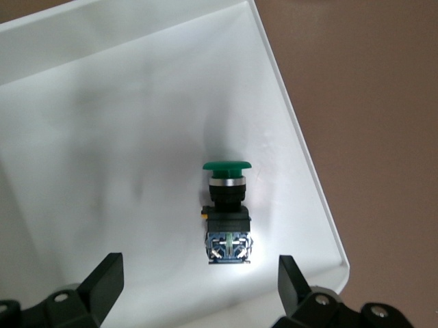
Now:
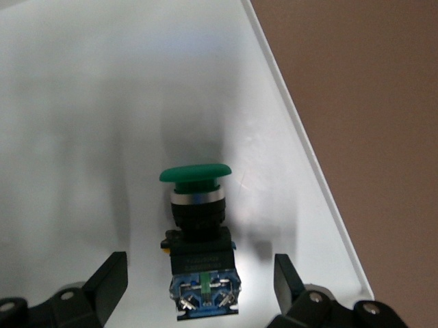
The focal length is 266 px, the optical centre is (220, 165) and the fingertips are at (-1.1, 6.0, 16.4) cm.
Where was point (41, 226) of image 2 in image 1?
[119, 197]
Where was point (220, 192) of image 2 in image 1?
[243, 180]
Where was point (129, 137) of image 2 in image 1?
[181, 138]
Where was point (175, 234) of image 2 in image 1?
[209, 208]
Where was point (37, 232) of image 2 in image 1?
[117, 202]
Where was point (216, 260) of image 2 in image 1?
[237, 225]
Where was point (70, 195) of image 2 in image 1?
[139, 176]
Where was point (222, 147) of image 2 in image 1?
[245, 150]
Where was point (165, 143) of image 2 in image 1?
[205, 144]
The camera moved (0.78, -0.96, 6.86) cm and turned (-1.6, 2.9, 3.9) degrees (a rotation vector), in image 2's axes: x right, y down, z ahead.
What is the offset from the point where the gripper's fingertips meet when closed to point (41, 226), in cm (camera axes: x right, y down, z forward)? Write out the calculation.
Same point in image 1: (119, 197)
Lens distortion: small
With the camera's turn undone = (119, 197) rotated by (1.6, -2.9, -3.9) degrees = (106, 197)
Disparity in x = 106 − 41 = 65 px
Pixels from centre = 106 − 220 = -114 px
Depth = (focal length × move right − pixels from centre × move ahead) / disparity = (266 × 0.78 − (-114) × 6.86) / 65 = (207.48 − (-782.04)) / 65 = 989.52 / 65 = 15.2 cm
Right of the camera ≈ -10.4 cm
Down from the camera ≈ 3.6 cm
Offset = (right, down, depth) − fingertips = (-10.4, 3.6, 15.2) − (-1.1, 6.0, 16.4) = (-9.3, -2.4, -1.2) cm
Would the fingertips close on that exact spot? no
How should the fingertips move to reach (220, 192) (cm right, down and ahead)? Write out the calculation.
Same point in image 1: (243, 180)
Lens distortion: small
With the camera's turn undone = (243, 180) rotated by (1.6, -2.9, -3.9) degrees = (230, 171)
Disparity in y = 171 − 192 = -21 px
Pixels from centre = 171 − 165 = 6 px
Depth = (focal length × move down − pixels from centre × move ahead) / disparity = (266 × (-0.96) − 6 × 6.86) / (-21) = (-255.36 − 41.16) / (-21) = -296.52 / (-21) = 14.1 cm
Right of the camera = (x − centre x) × depth / focal length = (220 − 220) × 14.1 / 266 = 0.0 cm
Down from the camera = (y − centre y) × depth / focal length = (192 − 165) × 14.1 / 266 = 1.4 cm
Offset = (right, down, depth) − fingertips = (0.0, 1.4, 14.1) − (-1.1, 6.0, 16.4) = (1.1, -4.6, -2.3) cm
Would the fingertips close on that exact spot? no
